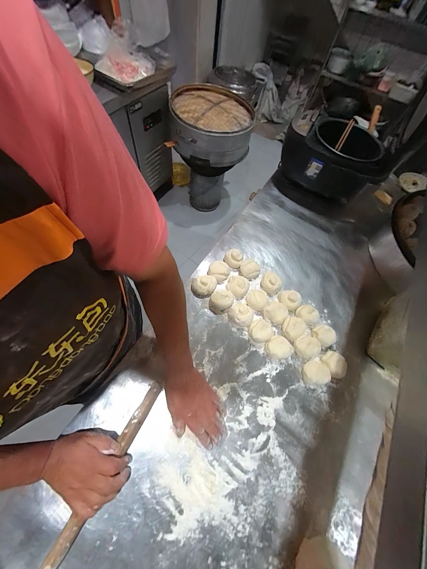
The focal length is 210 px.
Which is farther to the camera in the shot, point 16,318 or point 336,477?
point 336,477

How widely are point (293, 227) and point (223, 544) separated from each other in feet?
2.474

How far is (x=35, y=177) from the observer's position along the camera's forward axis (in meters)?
0.133

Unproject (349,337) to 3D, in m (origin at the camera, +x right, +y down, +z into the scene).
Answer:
(0.353, 0.138, 0.539)

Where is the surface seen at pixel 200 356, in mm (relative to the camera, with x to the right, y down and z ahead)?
(-30, 167, 486)

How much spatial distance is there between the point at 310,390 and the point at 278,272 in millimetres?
309

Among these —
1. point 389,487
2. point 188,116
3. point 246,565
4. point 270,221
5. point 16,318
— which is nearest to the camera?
point 16,318

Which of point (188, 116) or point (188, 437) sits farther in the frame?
point (188, 116)

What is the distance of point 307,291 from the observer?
583 mm

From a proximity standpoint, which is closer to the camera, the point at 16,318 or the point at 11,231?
the point at 11,231

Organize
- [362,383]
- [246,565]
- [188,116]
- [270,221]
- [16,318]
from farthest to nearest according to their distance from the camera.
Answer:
[188,116] > [270,221] > [362,383] > [246,565] > [16,318]

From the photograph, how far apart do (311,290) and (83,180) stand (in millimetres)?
573

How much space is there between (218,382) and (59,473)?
306 millimetres

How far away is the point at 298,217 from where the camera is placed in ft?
2.329

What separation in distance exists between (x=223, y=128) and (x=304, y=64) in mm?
959

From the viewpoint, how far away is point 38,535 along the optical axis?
338 mm

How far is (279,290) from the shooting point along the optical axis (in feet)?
1.845

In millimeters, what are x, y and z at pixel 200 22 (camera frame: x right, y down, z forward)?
(-107, -2083, 1651)

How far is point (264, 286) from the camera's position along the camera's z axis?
56.6 cm

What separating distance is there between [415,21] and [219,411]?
3.158 ft

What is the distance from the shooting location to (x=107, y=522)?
0.357 metres

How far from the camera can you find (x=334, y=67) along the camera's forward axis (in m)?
1.119

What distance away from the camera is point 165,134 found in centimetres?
110.7
